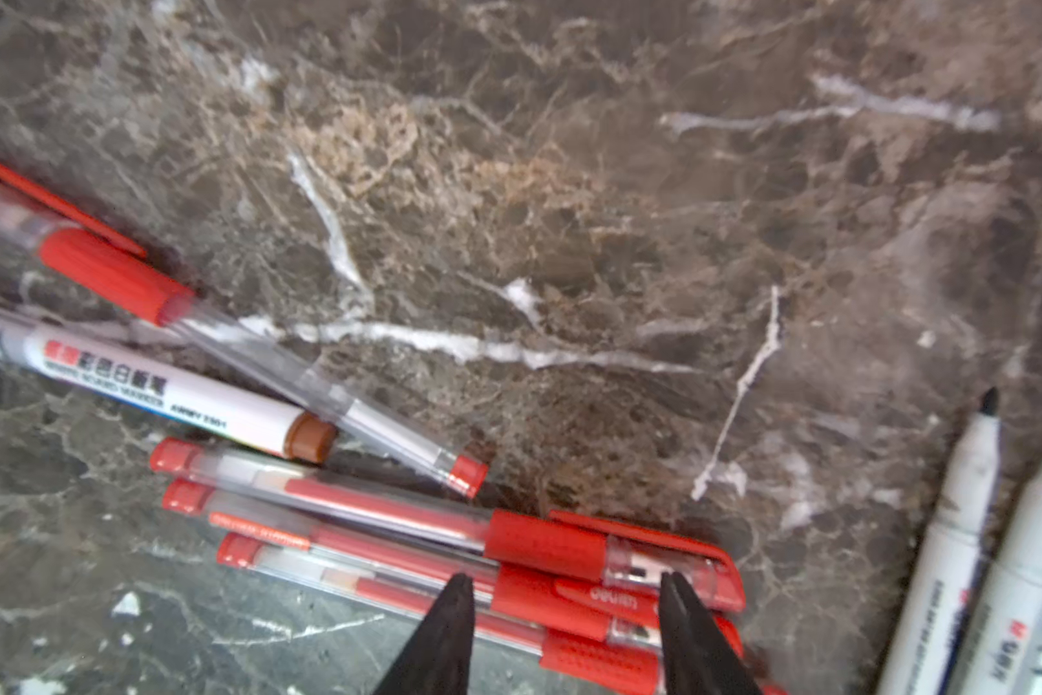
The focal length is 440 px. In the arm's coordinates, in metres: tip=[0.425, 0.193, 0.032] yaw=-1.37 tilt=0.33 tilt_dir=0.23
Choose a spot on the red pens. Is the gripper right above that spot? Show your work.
Red pens: pixel (551, 554)
Where the gripper would land: (558, 522)
Error right in the picture ≈ -0.002 m
Error up in the picture ≈ -0.006 m
Picture right, in the arm's axes = (cos(yaw), sin(yaw)) = (cos(-1.37), sin(-1.37)) = (0.199, -0.980)
Picture up, in the arm's axes = (-sin(yaw), cos(yaw)) = (0.980, 0.199)
Move = error right × picture right + error up × picture up = -0.002 × (0.199, -0.980) + (-0.006) × (0.980, 0.199) = (-0.006, 0.001) m
New position = tip + move = (0.425, 0.193) + (-0.006, 0.001) = (0.419, 0.194) m
Length of the move = √((-0.006)² + 0.001²) = 0.006 m
Lined up (within 0.02 m)? 0.006 < 0.02, so yes
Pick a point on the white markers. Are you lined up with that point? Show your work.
White markers: pixel (995, 584)
Where the gripper would land: (558, 522)
Error right in the picture ≈ 0.111 m
Error up in the picture ≈ -0.016 m
Picture right, in the arm's axes = (cos(yaw), sin(yaw)) = (cos(-1.37), sin(-1.37)) = (0.199, -0.980)
Picture up, in the arm's axes = (-sin(yaw), cos(yaw)) = (0.980, 0.199)
Move = error right × picture right + error up × picture up = 0.111 × (0.199, -0.980) + (-0.016) × (0.980, 0.199) = (0.006, -0.112) m
New position = tip + move = (0.425, 0.193) + (0.006, -0.112) = (0.431, 0.081) m
Length of the move = √(0.006² + (-0.112)²) = 0.112 m
Lined up (within 0.02 m)? 0.112 ≥ 0.02, so no
